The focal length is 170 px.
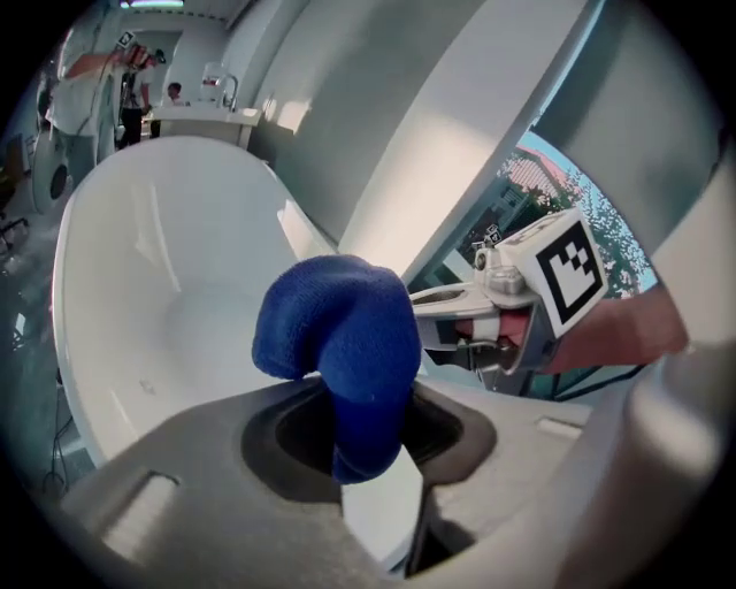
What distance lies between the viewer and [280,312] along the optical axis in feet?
0.244

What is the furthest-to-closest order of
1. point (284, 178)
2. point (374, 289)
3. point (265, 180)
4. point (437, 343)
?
point (284, 178) → point (265, 180) → point (437, 343) → point (374, 289)

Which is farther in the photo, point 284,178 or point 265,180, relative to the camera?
point 284,178

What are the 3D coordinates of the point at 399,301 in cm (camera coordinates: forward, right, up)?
(7.5, 1.4, -0.4)

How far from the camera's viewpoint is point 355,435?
8.0 centimetres

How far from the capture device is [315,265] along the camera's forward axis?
0.253ft

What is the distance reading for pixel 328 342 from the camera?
77mm

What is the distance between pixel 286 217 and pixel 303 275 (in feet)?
1.868

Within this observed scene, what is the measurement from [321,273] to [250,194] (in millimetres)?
724

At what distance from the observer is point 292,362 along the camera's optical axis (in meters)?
0.077

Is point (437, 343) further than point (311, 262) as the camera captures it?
Yes

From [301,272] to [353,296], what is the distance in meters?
0.026

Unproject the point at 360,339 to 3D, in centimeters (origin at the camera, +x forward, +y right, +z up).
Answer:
(7.4, -0.3, -2.0)

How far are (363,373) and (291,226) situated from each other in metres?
0.572

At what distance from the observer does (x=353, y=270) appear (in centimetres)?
7.8

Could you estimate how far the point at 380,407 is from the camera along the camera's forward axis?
0.078 m

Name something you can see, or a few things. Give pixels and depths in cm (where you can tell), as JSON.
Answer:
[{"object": "blue cloth", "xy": [346, 346], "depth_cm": 7.5}, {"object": "tub basin", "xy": [162, 289]}]

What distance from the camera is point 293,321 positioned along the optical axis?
0.073 metres
